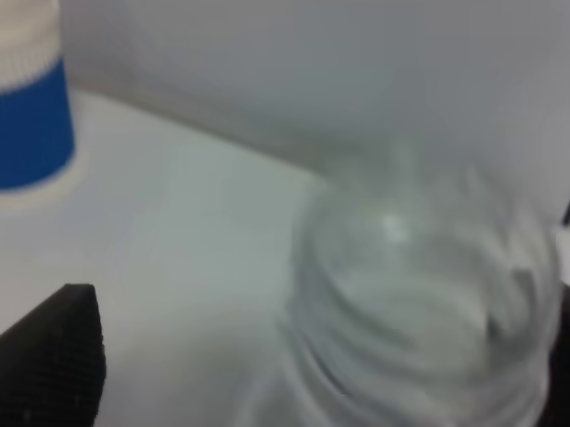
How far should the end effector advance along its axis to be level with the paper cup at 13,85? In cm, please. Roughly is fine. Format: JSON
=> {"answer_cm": 18}
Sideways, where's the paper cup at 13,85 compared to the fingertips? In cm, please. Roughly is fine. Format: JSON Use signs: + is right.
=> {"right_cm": -12}
